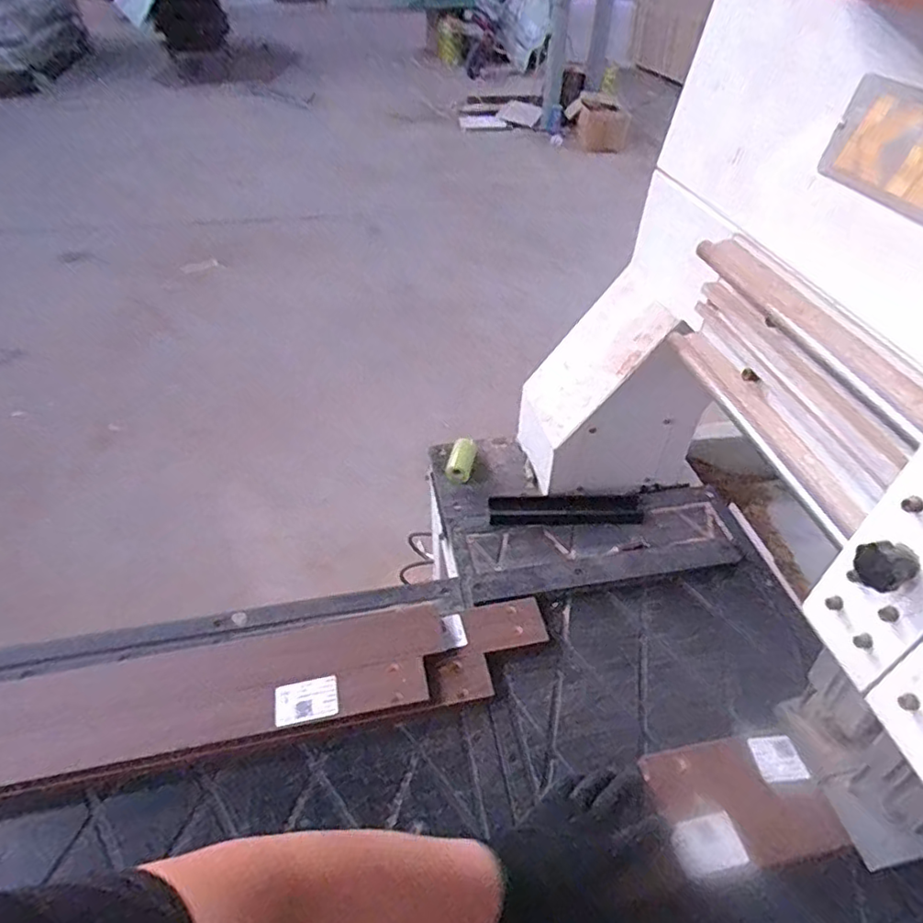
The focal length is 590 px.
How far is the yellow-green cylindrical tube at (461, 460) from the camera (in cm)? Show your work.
Opposite edges: (469, 438), (455, 480)
Real span ~ 6.6 cm
Span in the image = sqrt((469 - 455)**2 + (480 - 438)**2) = 44 px
Depth = focal length * real span / span in the image = 590 * 6.6 / 44 = 88.5 cm
